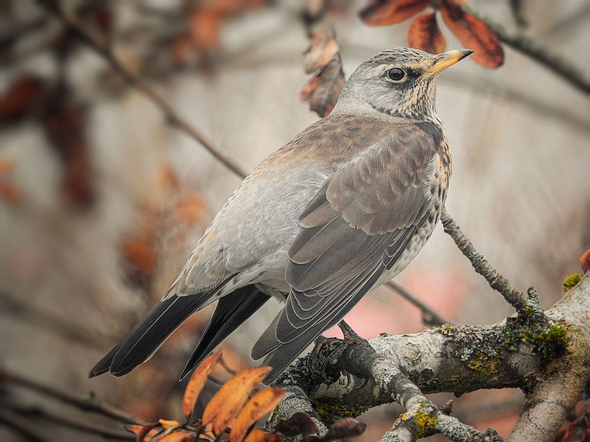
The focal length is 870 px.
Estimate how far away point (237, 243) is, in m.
0.40
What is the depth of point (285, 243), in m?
0.40
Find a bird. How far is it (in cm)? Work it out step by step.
Position in the image: (317, 218)
Endpoints: (89, 375), (470, 50)
Size in the image = sqrt((470 - 89)**2 + (375 - 50)**2) = 501 px
Actual size ~ 23.5 cm
Distance = focal length * actual size / size in the image = 870 * 23.5 / 501 = 40.8 cm
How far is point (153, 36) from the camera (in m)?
0.50
